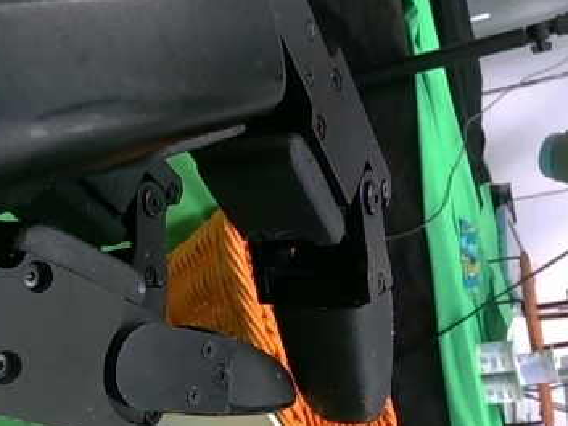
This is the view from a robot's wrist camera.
Q1. whether the spot at column 456, row 174 is farther from the viewer than the spot at column 565, row 166
Yes or no?
A1. No

Q2. What's the distance to the spot at column 525, row 213 from the camera position, in cm? No need to be exact. Digits only.
A2. 201

Q3. Is the spot at column 489, row 103 less than 150 cm from the camera? Yes or no?
A3. No

Q4. How far does the camera sit from the spot at column 314, row 198, in cm? No need to be exact. Digits only.
A4. 13

Q5. distance from camera to the spot at column 470, row 412, in cm? No need to be exact. Digits only.
A5. 98

Q6. depth of the spot at column 433, row 44
Measure in cm. No need to be exact. Digits only.
A6. 104

Q7. Based on this photo, what's the distance between the spot at column 470, row 412 and the spot at column 456, row 174, in cm? No need to be exact. Digits only.
A7. 39

